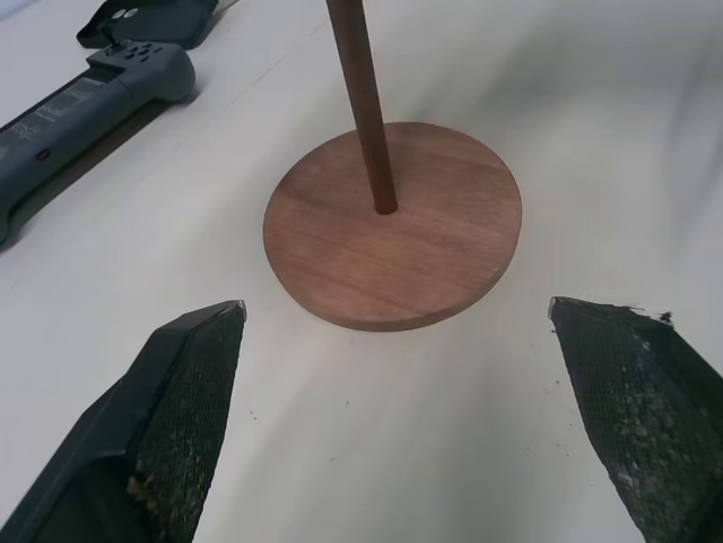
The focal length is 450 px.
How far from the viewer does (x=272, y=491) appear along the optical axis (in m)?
0.176

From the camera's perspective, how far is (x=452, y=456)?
6.76 inches

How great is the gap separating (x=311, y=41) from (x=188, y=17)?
0.138m

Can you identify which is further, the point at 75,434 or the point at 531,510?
the point at 531,510

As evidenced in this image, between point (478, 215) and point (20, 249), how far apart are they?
29.1 centimetres

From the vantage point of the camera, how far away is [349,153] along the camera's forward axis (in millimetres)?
268

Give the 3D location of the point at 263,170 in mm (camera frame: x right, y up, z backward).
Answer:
(-63, 67, -289)

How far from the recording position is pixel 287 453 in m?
0.184

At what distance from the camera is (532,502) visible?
0.515ft

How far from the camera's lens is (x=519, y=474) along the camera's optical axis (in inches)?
6.43

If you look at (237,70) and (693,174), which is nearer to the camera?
(693,174)

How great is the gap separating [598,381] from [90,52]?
0.532 meters

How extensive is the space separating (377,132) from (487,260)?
0.256 ft

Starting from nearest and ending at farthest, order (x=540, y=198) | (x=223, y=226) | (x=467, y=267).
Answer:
(x=467, y=267) → (x=540, y=198) → (x=223, y=226)

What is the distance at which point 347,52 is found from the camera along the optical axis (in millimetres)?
161

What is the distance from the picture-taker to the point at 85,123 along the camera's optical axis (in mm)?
313

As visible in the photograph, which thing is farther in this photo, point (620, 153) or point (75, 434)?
point (620, 153)

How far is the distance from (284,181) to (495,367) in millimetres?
158

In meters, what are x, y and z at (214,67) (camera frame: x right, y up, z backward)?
(-0.126, 0.177, -0.377)

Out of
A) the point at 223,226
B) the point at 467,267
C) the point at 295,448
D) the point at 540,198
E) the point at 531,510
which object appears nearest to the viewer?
the point at 531,510

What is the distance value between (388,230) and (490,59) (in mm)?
171

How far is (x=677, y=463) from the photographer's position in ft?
0.210

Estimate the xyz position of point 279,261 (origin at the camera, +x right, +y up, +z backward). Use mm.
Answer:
(-42, 6, -233)
